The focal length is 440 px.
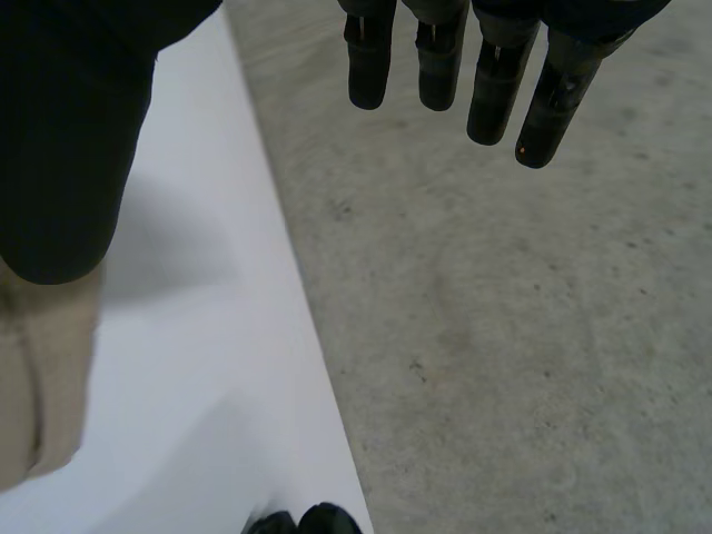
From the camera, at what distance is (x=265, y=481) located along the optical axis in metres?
0.305

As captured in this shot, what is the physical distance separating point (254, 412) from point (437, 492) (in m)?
0.316

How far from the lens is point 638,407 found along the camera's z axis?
1.577ft

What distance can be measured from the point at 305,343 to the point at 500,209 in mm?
264

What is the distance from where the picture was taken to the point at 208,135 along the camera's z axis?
37.6 centimetres

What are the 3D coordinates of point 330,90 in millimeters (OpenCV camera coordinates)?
(-25, -206, 521)

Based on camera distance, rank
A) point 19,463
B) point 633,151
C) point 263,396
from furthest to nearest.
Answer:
1. point 633,151
2. point 263,396
3. point 19,463

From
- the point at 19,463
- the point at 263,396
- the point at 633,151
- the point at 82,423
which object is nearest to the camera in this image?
the point at 19,463

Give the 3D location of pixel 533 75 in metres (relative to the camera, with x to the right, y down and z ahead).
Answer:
(0.200, -0.208, 0.480)

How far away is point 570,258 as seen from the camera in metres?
0.485

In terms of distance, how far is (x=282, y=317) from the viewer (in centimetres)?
43.2

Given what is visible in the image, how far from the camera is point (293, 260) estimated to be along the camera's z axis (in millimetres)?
527

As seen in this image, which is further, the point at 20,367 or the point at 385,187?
the point at 385,187

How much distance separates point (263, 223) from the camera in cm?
45.7

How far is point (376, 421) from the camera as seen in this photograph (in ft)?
1.746

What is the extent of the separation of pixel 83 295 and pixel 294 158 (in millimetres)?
370

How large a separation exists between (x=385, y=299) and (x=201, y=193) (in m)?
0.263

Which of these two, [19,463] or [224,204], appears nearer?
[19,463]

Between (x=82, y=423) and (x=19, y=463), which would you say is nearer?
(x=19, y=463)

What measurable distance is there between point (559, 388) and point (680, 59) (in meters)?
0.375

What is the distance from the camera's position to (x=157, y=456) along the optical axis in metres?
0.211

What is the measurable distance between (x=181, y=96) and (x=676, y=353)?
1.816ft

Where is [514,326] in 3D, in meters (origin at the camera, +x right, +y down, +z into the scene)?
(0.185, 0.072, 0.499)
